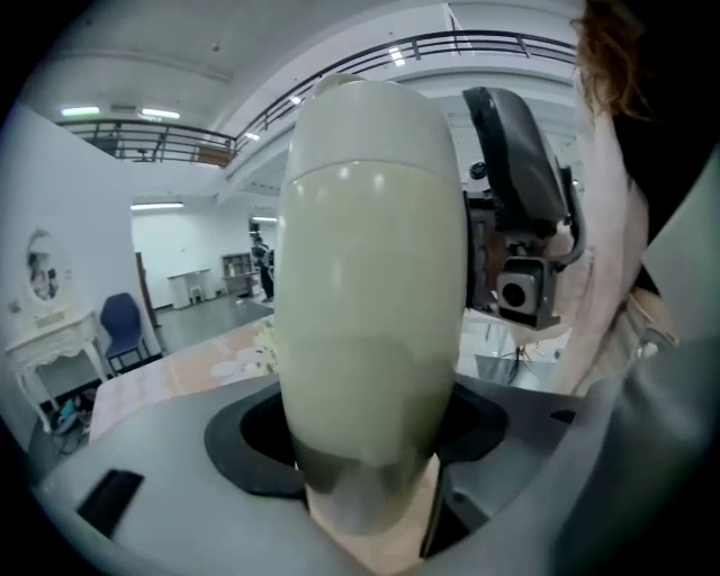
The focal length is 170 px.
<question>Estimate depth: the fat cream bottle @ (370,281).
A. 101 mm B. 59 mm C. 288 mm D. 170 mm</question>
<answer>A. 101 mm</answer>
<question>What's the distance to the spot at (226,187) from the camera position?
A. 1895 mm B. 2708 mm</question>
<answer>B. 2708 mm</answer>
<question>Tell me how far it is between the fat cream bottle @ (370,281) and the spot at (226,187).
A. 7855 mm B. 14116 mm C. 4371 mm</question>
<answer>C. 4371 mm</answer>
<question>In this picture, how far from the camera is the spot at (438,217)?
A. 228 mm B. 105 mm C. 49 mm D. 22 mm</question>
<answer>B. 105 mm</answer>
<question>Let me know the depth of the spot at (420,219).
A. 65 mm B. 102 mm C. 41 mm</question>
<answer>B. 102 mm</answer>
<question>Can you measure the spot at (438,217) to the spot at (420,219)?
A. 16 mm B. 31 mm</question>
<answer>A. 16 mm</answer>
